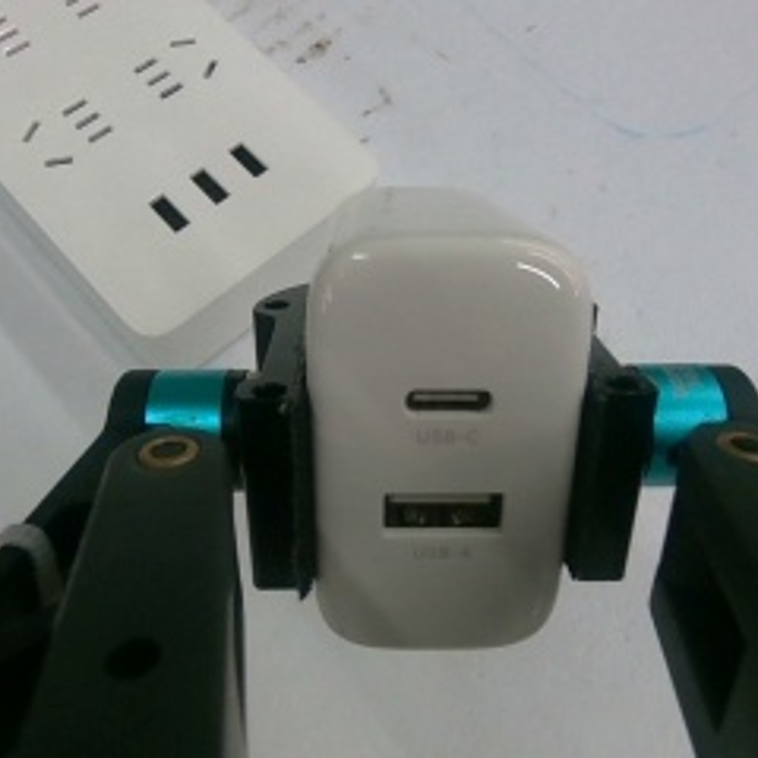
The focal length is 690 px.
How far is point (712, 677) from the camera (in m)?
0.067
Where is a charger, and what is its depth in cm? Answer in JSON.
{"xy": [450, 301], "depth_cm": 7.9}
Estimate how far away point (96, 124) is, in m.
0.197
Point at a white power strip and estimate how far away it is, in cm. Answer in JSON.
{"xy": [178, 172], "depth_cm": 19.3}
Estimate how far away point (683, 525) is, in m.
0.075
